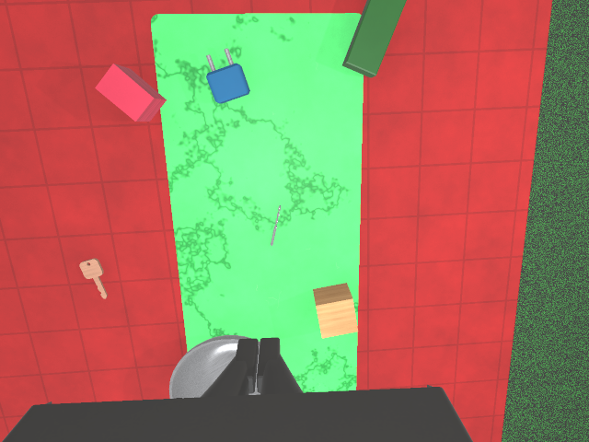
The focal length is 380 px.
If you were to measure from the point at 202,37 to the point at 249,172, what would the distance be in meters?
0.14

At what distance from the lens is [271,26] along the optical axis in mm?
384

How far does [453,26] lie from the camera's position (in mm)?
389

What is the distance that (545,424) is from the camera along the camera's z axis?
128.8cm

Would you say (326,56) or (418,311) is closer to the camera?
(326,56)

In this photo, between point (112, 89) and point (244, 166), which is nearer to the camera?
point (112, 89)

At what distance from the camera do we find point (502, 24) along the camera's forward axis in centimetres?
39.0

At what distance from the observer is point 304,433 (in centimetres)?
8.3

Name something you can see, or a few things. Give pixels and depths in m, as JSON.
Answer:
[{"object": "charger", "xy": [227, 80], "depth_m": 0.373}, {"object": "cube", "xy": [335, 310], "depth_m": 0.423}, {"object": "block", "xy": [131, 93], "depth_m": 0.358}, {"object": "key", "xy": [94, 273], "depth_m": 0.444}]

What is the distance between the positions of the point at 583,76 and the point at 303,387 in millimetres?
1085

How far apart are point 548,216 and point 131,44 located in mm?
1159

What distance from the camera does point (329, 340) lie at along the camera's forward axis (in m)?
0.48

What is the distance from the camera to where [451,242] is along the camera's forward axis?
1.483 ft

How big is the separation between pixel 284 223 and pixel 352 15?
229 millimetres

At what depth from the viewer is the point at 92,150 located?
16.20 inches

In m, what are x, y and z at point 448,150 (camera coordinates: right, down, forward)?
(0.174, -0.079, 0.423)

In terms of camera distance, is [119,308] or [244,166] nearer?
[244,166]

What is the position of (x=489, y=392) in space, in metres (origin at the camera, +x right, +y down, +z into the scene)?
(0.266, 0.235, 0.511)
